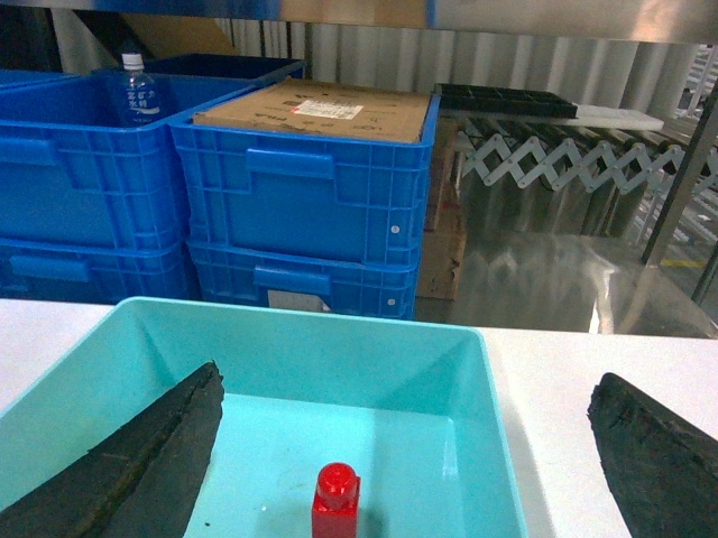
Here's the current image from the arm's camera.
Prompt: Shift the hand to face the blue box at (449, 392): how much over and up or down?
Response: right 2 inches, down 9 inches

Prompt: Looking at this frame, how far are the fingertips from the red block at (336, 504)?
Response: 9 inches

Prompt: how far do I still have to push forward to be even with the blue box at (449, 392)
Response: 9 inches

